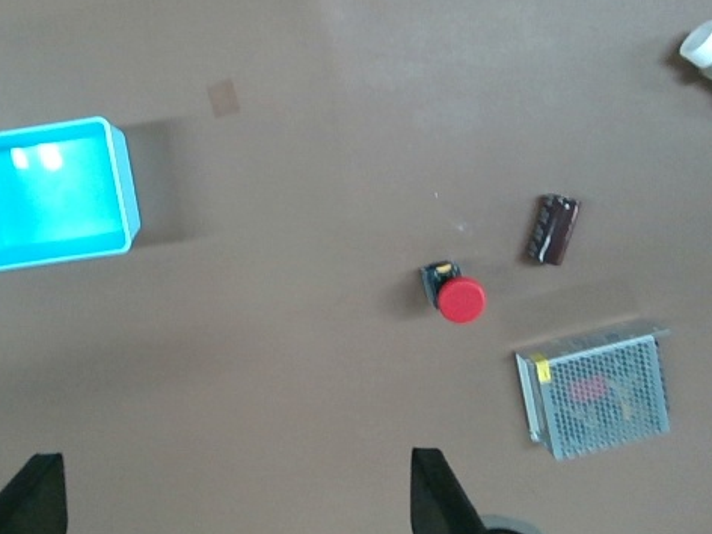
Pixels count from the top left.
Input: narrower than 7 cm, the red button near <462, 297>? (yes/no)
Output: yes
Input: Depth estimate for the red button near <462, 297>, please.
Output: 47.5 cm
